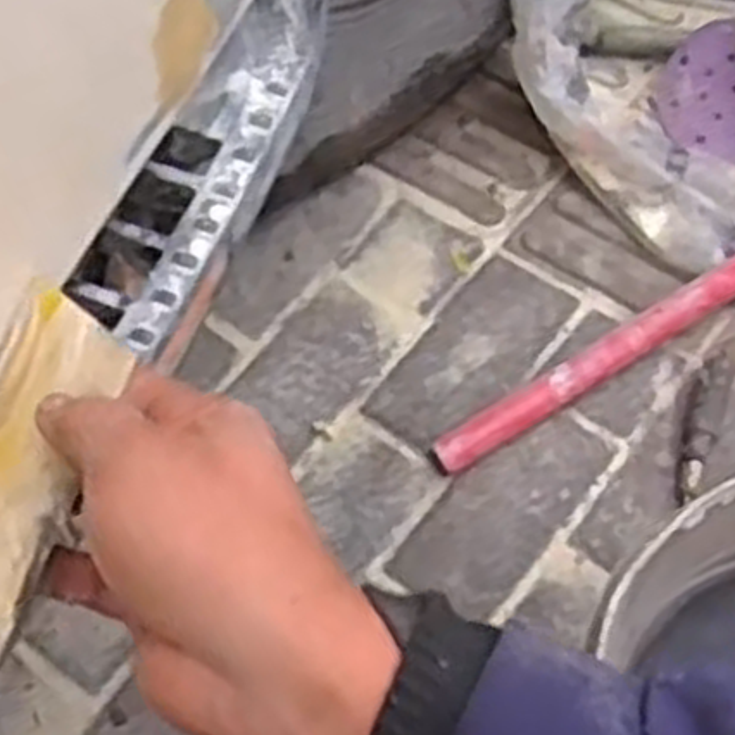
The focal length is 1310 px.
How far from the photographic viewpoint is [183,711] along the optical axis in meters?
0.399

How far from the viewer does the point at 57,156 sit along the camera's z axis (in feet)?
1.658

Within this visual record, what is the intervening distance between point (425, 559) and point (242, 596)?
59.5 centimetres

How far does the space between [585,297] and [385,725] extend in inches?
29.79

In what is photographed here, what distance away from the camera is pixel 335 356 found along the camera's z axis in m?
1.085

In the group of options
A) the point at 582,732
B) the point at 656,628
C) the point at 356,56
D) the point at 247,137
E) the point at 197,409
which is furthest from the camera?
the point at 356,56

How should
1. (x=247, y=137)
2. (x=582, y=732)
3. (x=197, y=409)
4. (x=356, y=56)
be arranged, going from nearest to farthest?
(x=582, y=732) < (x=197, y=409) < (x=247, y=137) < (x=356, y=56)

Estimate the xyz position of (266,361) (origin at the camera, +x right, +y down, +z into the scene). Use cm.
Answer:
(-8.2, -0.4, 109.7)

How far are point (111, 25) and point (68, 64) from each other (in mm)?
36

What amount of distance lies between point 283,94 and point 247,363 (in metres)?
0.479

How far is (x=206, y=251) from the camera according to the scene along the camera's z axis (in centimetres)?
60.1

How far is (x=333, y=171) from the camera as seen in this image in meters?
1.107

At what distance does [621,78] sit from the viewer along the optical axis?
1209 millimetres

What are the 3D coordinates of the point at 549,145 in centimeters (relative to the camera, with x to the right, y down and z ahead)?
(16.2, -19.7, 116.2)

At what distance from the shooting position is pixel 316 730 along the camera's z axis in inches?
15.10

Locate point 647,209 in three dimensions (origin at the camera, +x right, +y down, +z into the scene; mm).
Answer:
(238, -134, 1099)

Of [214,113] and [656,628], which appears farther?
[656,628]

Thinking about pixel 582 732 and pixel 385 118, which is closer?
pixel 582 732

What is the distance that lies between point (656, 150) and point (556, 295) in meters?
0.168

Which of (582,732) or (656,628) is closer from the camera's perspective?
(582,732)

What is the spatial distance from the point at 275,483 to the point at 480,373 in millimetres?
658

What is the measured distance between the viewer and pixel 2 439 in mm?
489

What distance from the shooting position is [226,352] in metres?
1.093
